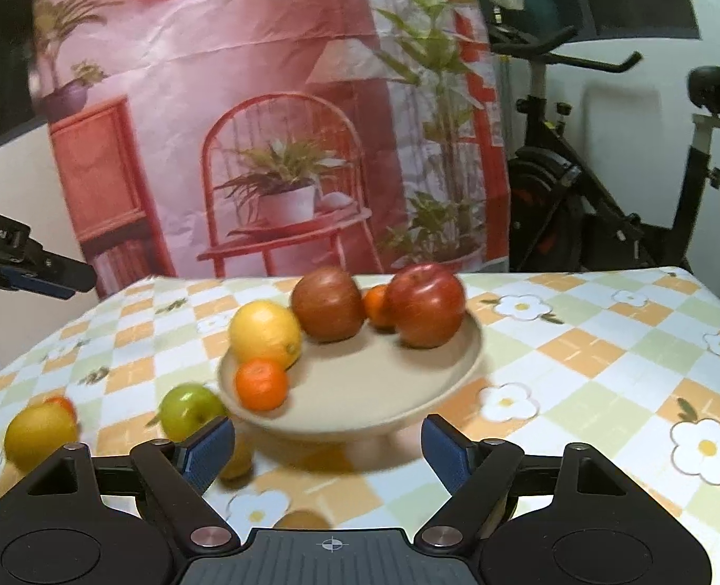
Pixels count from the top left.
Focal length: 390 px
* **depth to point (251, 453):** 21 cm
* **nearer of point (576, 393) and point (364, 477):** point (364, 477)
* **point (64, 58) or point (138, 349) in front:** point (138, 349)
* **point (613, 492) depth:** 6 cm
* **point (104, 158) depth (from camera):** 72 cm
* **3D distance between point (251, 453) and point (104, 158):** 83 cm
